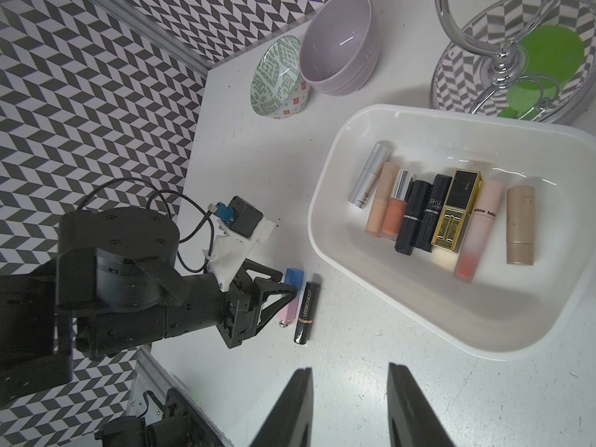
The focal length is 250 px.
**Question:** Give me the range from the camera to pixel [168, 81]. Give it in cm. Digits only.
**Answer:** 69.8

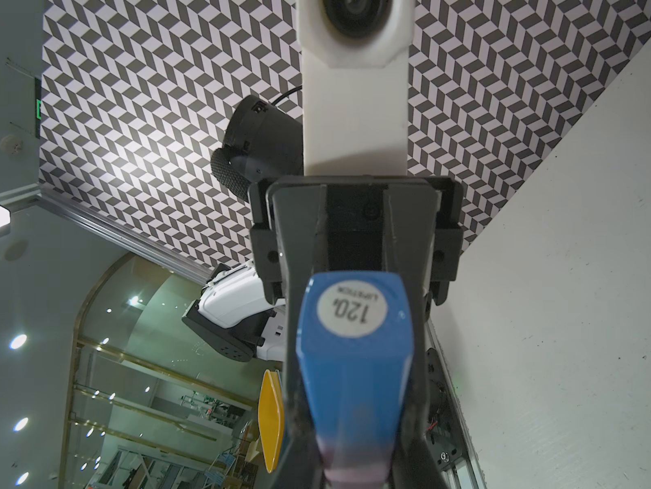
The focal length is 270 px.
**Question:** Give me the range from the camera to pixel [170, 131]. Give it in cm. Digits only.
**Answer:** 56.6

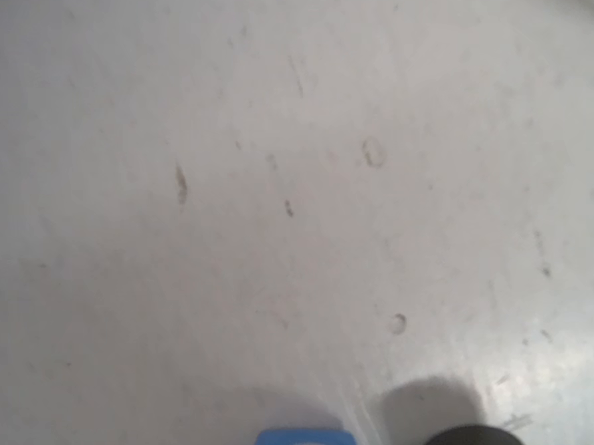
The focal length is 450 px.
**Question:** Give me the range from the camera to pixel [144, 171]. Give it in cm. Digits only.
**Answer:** 8.0

